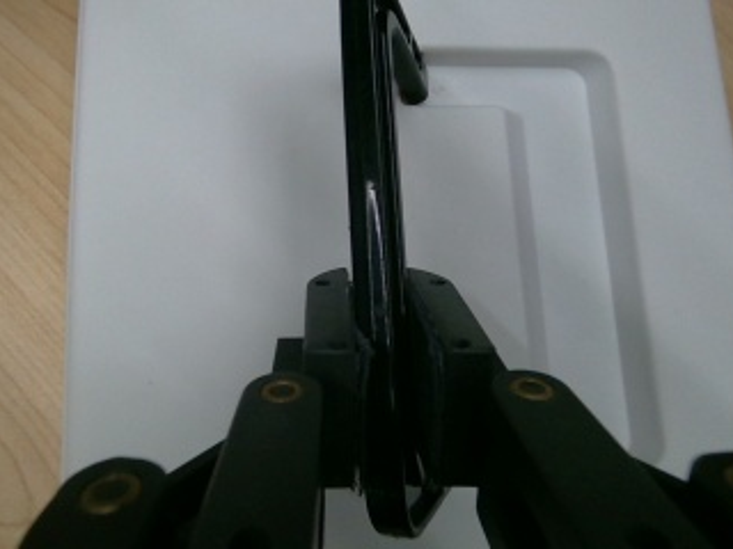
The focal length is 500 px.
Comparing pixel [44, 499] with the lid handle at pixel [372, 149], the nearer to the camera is the lid handle at pixel [372, 149].
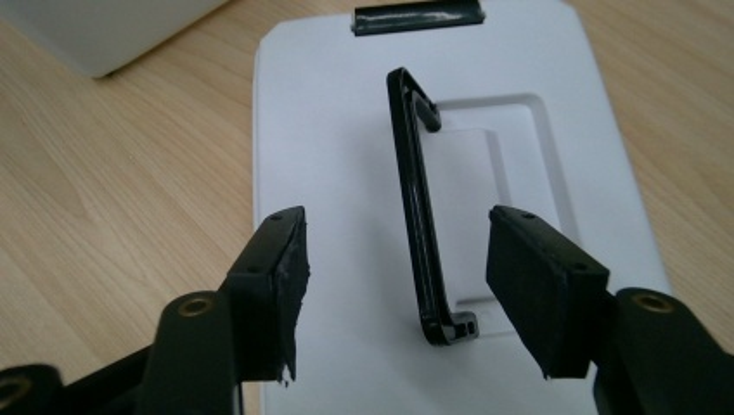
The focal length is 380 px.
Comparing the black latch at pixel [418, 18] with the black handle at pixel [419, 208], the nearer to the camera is the black handle.
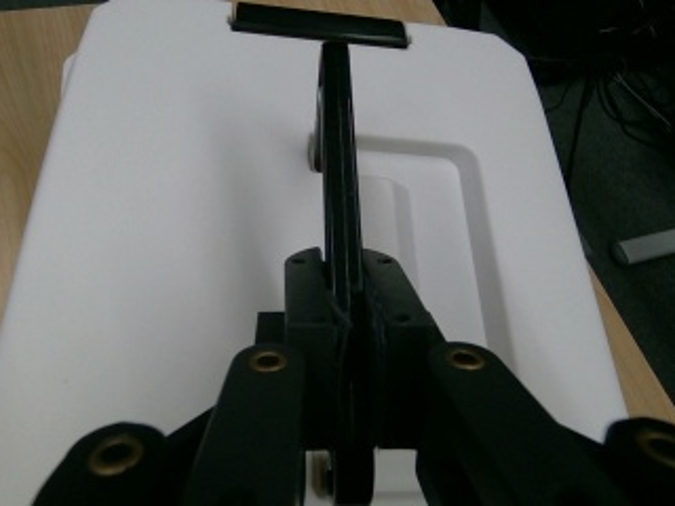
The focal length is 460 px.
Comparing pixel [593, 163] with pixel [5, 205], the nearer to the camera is pixel [5, 205].
